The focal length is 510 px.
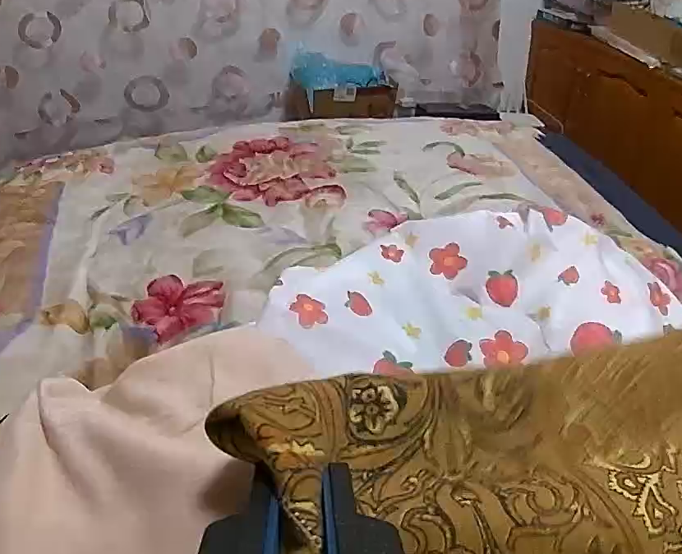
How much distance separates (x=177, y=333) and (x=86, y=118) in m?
1.35

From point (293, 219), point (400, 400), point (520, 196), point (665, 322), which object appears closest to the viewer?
point (400, 400)

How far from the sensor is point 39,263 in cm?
67.5

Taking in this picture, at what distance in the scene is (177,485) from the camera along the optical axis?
0.407ft

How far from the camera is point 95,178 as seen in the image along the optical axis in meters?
0.93

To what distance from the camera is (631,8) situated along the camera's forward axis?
1325 millimetres

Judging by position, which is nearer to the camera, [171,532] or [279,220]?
[171,532]

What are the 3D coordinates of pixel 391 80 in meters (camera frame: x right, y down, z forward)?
(0.192, -0.724, 1.770)

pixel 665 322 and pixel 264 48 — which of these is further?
pixel 264 48

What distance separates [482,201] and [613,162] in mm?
1007

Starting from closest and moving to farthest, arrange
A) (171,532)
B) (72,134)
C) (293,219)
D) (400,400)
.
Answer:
(171,532) < (400,400) < (293,219) < (72,134)

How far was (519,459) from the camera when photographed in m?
0.15

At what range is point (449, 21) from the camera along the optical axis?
170.1cm

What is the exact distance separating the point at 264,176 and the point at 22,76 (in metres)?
1.16

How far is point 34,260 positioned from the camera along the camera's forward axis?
68.0cm

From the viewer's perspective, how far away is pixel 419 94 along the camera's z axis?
6.079 ft

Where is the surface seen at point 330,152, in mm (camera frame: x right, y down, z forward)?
(-19, -260, 1040)

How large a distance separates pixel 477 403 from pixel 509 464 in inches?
0.92

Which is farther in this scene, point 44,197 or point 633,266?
point 44,197

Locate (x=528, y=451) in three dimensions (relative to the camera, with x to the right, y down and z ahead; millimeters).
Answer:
(64, 56, 155)

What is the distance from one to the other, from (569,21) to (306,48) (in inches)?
39.39

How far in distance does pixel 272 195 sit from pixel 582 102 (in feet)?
4.53

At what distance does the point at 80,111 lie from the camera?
1.55m
